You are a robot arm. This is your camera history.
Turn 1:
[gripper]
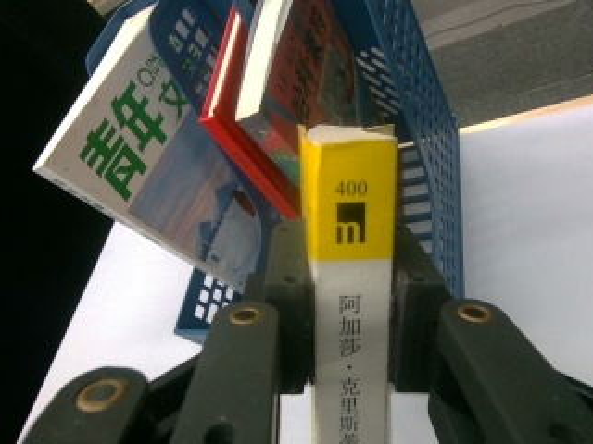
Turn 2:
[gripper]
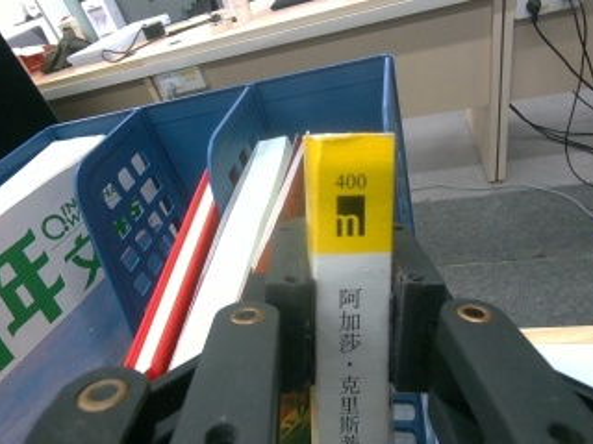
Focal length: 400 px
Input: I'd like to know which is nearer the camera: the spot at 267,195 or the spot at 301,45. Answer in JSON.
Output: {"estimate": "spot at 267,195"}
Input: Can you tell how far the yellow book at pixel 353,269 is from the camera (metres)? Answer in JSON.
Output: {"estimate_m": 0.079}
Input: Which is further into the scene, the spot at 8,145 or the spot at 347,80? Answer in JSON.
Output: {"estimate": "spot at 8,145"}
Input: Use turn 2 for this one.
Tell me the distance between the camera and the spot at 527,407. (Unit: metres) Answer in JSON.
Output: {"estimate_m": 0.050}
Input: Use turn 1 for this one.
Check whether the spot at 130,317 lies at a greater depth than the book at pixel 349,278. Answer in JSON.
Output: {"estimate": true}
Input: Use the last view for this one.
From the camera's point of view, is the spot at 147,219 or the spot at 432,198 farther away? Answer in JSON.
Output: {"estimate": "spot at 432,198"}
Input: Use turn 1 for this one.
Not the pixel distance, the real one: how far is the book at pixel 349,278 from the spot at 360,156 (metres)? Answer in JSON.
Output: {"estimate_m": 0.024}
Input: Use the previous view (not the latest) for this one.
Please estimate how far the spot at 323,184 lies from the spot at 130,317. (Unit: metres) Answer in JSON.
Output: {"estimate_m": 0.581}
